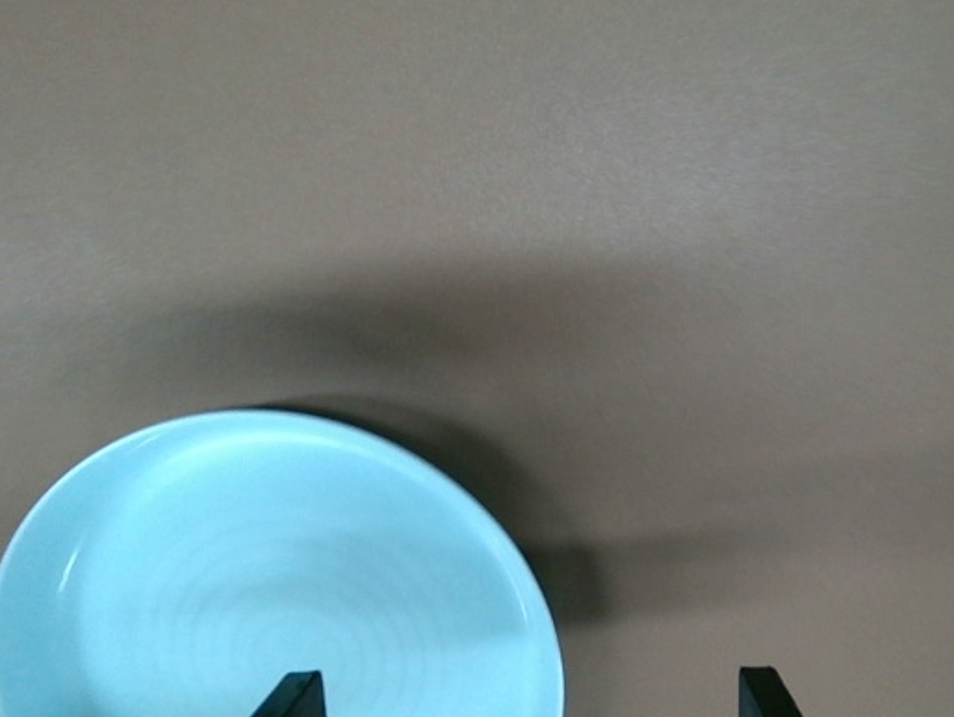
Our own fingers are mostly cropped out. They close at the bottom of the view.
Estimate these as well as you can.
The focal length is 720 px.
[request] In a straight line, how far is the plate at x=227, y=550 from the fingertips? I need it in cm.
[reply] 13.7 centimeters
